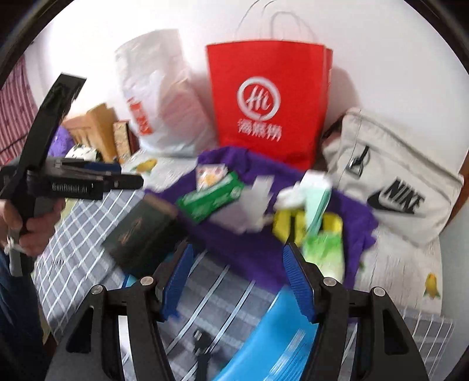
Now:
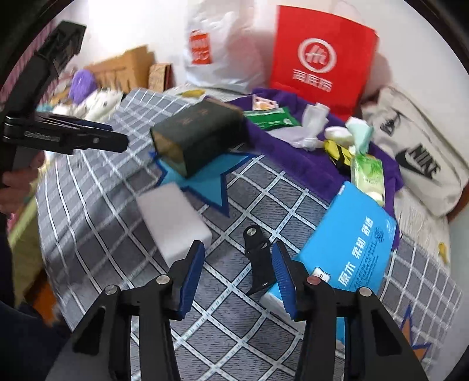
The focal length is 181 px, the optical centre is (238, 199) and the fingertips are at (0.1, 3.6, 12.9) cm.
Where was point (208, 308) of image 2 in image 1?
out of view
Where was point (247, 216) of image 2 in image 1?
[194, 320]
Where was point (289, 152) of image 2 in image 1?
[230, 246]
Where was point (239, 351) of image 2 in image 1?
out of view
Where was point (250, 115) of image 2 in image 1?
[192, 200]
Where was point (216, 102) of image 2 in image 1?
[152, 200]
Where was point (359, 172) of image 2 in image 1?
[309, 257]
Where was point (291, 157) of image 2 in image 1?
[232, 251]
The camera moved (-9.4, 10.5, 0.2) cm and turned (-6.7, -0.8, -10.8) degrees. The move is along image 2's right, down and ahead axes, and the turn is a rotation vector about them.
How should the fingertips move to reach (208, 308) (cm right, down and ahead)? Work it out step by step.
Match in image 1: out of view, so can't triangulate
Depth ≈ 14.6 cm
Right of the camera ≈ -2.8 cm
Down from the camera ≈ 10.2 cm
Offset = (right, down, depth) - fingertips = (-2.8, 10.2, 14.6) - (0.1, 3.6, 12.9) = (-2.9, 6.6, 1.7) cm
If I closed now, would that point be between the fingertips? no
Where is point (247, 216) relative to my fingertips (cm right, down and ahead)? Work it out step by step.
Match in image 1: (194, 320)
Lens distortion: too large to triangulate
Depth ≈ 21.1 cm
Right of the camera = (x - centre x) * depth / focal length = (247 - 238) * 21.1 / 181 = 1.0 cm
Down from the camera = (y - centre y) * depth / focal length = (216 - 199) * 21.1 / 181 = 2.0 cm
Offset = (right, down, depth) - fingertips = (1.0, 2.0, 21.1) - (0.1, 3.6, 12.9) = (0.9, -1.6, 8.2) cm
If I closed now, would that point be between the fingertips? no
